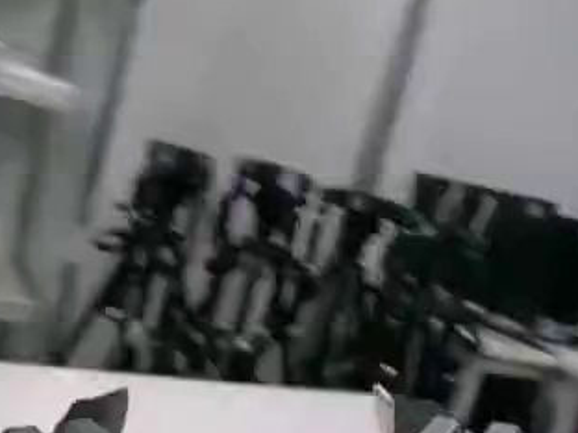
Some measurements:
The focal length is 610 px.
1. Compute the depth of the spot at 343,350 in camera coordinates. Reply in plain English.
The depth is 5.0 feet.
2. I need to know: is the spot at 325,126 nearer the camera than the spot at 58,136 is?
no
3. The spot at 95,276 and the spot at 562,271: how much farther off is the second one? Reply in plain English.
I'd say 1.6 feet.
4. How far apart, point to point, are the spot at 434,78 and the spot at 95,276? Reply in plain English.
~4.5 feet
